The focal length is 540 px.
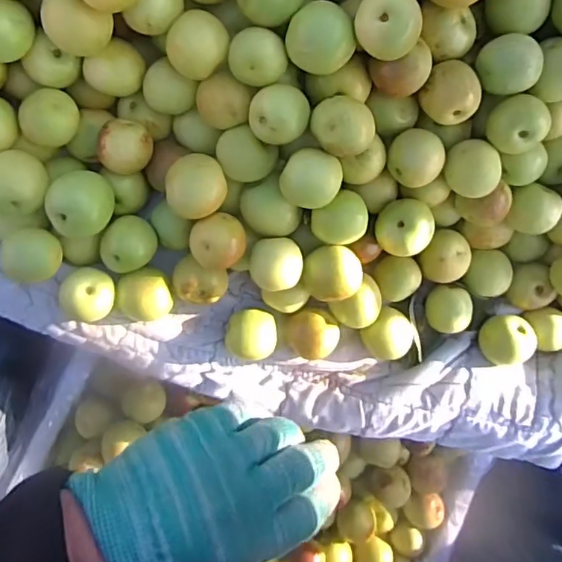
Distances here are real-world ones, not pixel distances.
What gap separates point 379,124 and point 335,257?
3.49 inches

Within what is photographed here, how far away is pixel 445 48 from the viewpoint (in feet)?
1.021

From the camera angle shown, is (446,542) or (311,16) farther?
(446,542)

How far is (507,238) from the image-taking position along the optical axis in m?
0.391

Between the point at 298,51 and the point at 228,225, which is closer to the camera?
the point at 298,51

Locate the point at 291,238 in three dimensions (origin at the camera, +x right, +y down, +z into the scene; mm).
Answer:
(6, -29, 354)

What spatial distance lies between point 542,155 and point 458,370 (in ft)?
0.541

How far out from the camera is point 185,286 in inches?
13.96

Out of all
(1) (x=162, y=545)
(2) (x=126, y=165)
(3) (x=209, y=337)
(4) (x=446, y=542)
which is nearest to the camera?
(1) (x=162, y=545)

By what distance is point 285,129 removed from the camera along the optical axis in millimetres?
304

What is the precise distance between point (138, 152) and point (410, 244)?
0.590ft

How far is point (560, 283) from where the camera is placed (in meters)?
0.386

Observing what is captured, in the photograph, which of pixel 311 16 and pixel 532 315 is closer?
pixel 311 16

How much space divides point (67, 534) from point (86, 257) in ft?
0.527

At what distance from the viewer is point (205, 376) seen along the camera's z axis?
1.337 ft

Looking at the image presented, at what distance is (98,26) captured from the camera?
28.7cm

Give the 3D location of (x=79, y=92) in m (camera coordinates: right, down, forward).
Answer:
(-0.130, -0.122, 0.335)

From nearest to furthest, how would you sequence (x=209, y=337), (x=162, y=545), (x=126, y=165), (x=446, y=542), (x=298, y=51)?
(x=162, y=545), (x=298, y=51), (x=126, y=165), (x=209, y=337), (x=446, y=542)

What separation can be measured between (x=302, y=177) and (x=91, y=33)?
0.472 feet

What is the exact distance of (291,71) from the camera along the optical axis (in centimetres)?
32.0

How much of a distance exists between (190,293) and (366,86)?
0.172 meters

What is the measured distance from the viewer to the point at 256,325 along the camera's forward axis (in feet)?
1.235

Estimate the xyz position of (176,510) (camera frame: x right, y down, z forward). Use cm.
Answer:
(-4.8, 10.3, 26.2)
